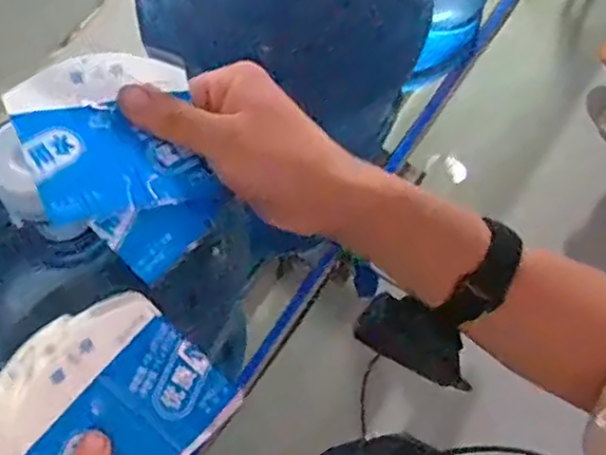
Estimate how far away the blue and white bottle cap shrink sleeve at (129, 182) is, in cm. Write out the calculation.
Edges: (71, 57), (155, 282)
True size ≈ 12.4 cm
Apparent size = √((155 − 71)² + (282 − 57)²) = 240 px
Focal length ≈ 670 px
Distance = focal length × true size / apparent size = 670 × 12.4 / 240 = 34.6 cm
